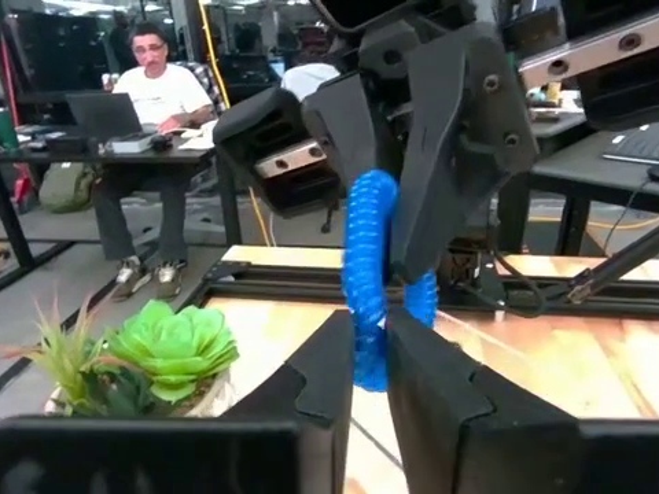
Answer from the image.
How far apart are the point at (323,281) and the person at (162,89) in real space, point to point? Around 253.3 cm
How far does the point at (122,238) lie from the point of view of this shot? Around 269.4 cm
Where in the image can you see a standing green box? The camera can't see the standing green box from here.
